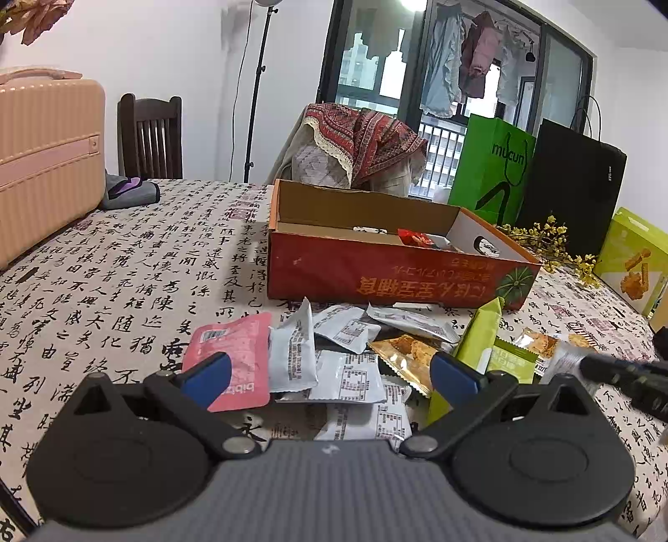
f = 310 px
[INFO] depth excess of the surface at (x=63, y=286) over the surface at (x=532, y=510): 0.213 m
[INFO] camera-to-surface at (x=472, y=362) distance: 0.189 m
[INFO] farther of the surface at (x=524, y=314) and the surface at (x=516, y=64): The surface at (x=516, y=64)
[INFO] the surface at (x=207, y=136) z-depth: 1.503 m
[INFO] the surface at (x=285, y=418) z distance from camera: 0.184 m
